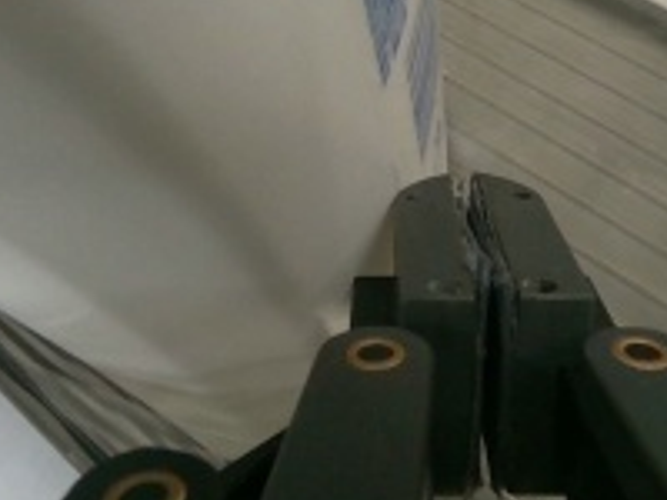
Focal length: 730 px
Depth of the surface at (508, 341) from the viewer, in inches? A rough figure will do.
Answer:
3in
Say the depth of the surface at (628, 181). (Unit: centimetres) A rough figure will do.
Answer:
16cm
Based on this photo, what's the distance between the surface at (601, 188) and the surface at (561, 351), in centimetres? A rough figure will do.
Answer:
10cm
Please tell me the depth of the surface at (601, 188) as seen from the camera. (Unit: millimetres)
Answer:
160mm
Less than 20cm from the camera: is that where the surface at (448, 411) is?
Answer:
Yes
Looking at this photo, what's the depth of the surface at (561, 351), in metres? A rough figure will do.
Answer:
0.08m
